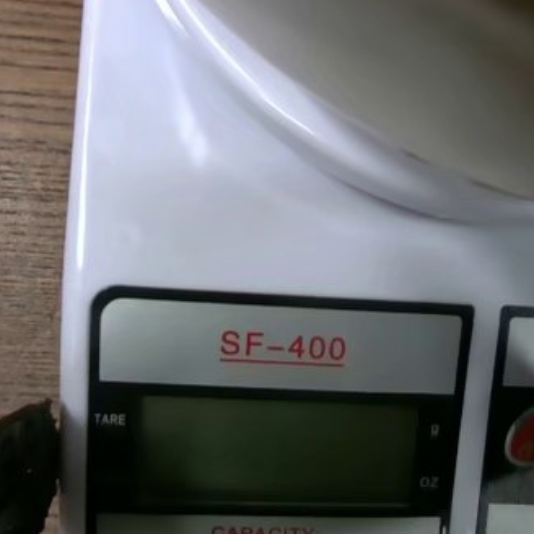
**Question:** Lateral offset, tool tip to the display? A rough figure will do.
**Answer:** left: 1 cm

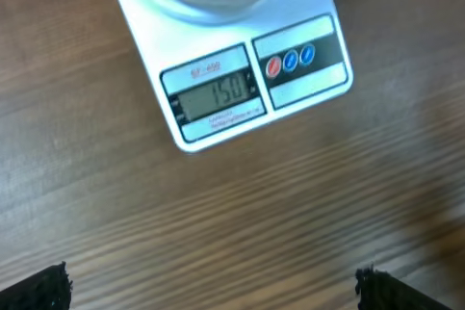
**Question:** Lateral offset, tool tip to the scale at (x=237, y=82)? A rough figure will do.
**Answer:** right: 1 cm

